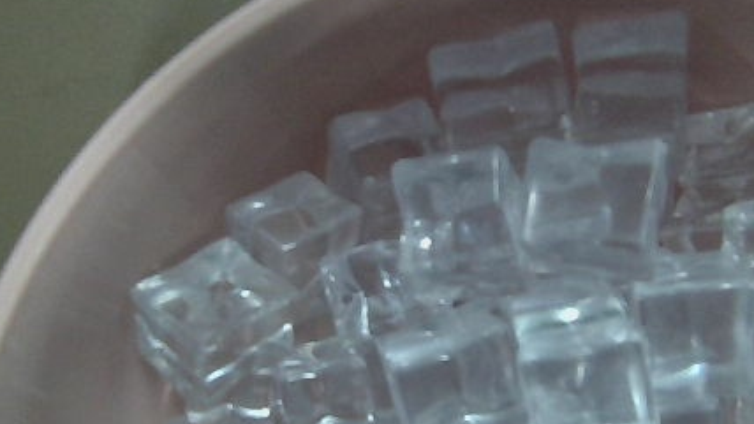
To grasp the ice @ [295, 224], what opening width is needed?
2.0 cm

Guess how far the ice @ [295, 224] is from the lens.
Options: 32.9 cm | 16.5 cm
16.5 cm

